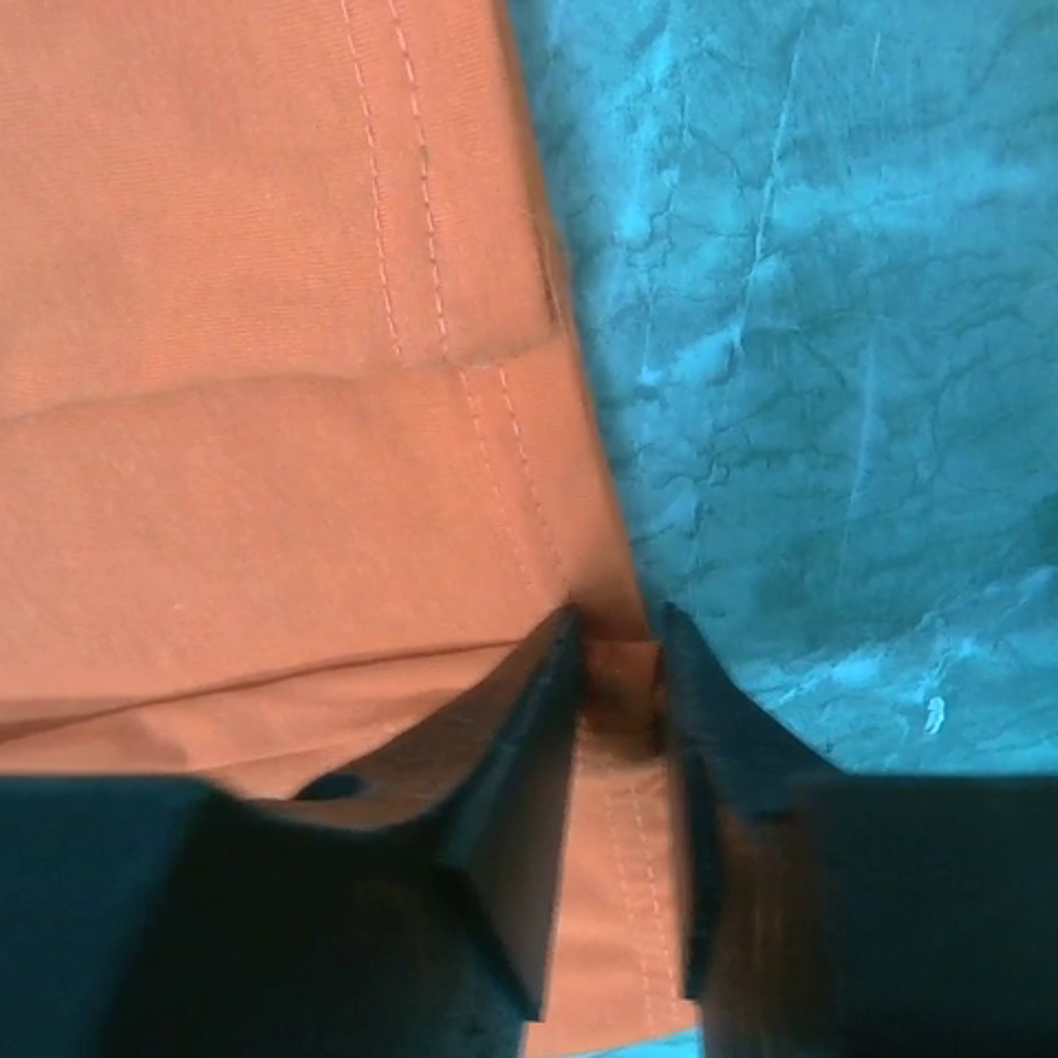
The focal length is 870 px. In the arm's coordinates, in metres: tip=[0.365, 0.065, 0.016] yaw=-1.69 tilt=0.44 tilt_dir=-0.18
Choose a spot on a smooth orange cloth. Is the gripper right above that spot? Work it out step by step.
Smooth orange cloth: at (267, 472)
Going straight down, the gripper lands at: (619, 626)
Error right in the image ≈ -0.055 m
Error up in the image ≈ 0.030 m
Image right, in the arm's axes = (cos(yaw), sin(yaw)) = (cos(-1.69), sin(-1.69)) = (-0.119, -0.993)
Image up, in the arm's axes = (-sin(yaw), cos(yaw)) = (0.993, -0.119)
Move = error right × image right + error up × image up = -0.055 × (-0.119, -0.993) + 0.030 × (0.993, -0.119) = (0.036, 0.051) m
Target = tip + move = (0.365, 0.065) + (0.036, 0.051) = (0.401, 0.116) m
Distance to move = √(0.036² + 0.051²) = 0.062 m
Lined up (within 0.02 m)? 0.062 ≥ 0.02, so no
